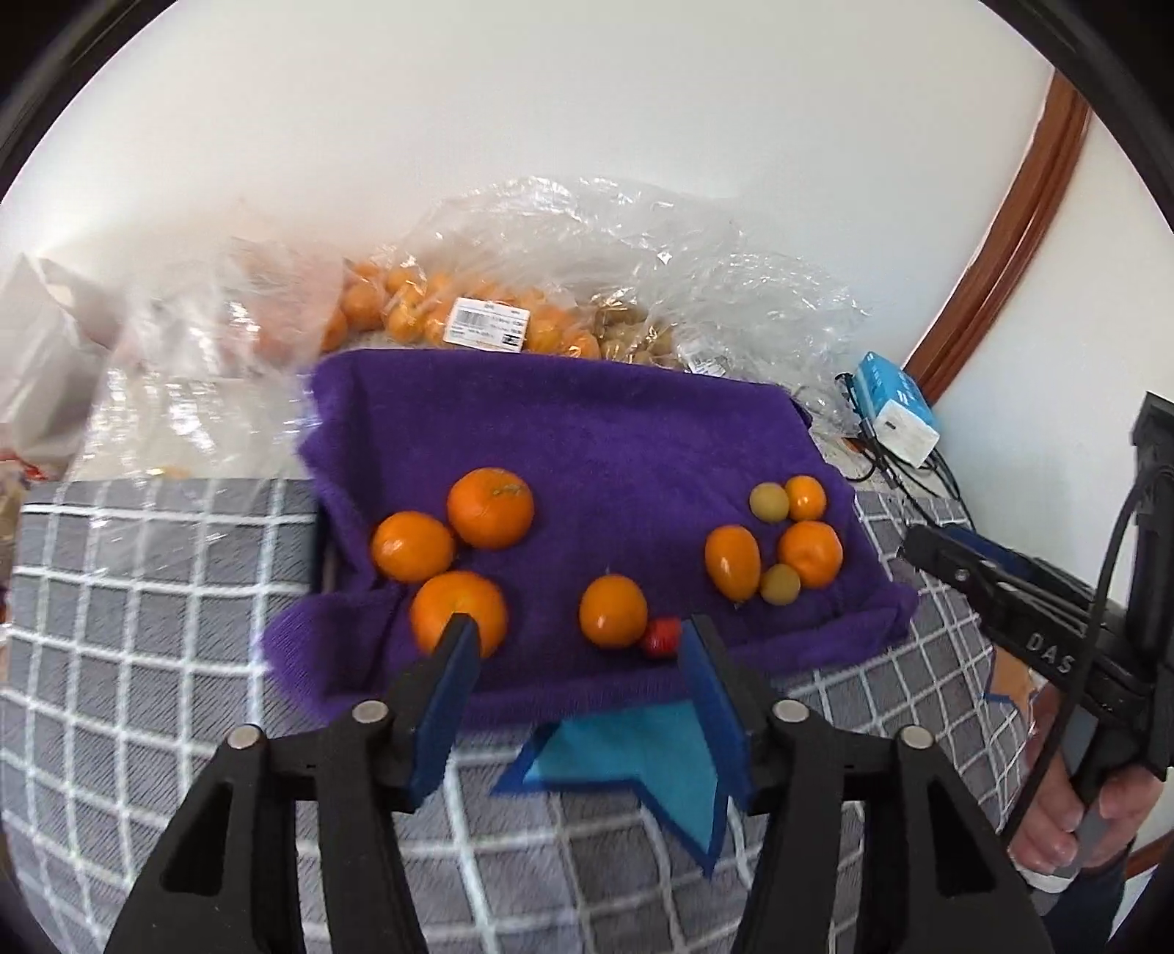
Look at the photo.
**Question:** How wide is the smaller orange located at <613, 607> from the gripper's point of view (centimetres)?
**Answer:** 3.1 centimeters.

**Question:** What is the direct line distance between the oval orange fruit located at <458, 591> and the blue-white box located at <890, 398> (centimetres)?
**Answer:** 48.2 centimeters.

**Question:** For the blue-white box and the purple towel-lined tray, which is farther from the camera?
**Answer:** The blue-white box.

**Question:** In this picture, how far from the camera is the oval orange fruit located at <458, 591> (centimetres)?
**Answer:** 17.4 centimeters.

